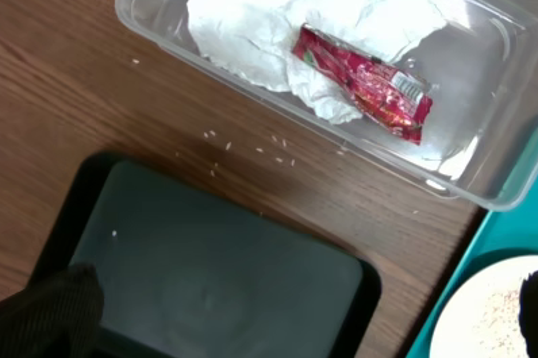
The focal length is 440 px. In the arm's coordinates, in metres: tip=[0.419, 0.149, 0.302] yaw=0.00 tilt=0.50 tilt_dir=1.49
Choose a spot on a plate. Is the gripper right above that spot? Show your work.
Plate: pixel (479, 320)
Going straight down, the gripper lands at: (298, 184)
Offset right in the image ≈ 0.163 m
Offset up in the image ≈ -0.122 m
Image right, in the arm's axes = (cos(yaw), sin(yaw)) = (cos(0.00), sin(0.00)) = (1.000, 0.000)
Image up, in the arm's axes = (-sin(yaw), cos(yaw)) = (0.000, 1.000)
Move = offset right · image right + offset up · image up = 0.163 · (1.000, 0.000) + (-0.122) · (0.000, 1.000) = (0.163, -0.122) m
Target = tip + move = (0.419, 0.149) + (0.163, -0.122) = (0.582, 0.027) m
Distance to move = √(0.163² + (-0.122)²) = 0.204 m
Lined up (within 0.02 m)? 0.204 ≥ 0.02, so no
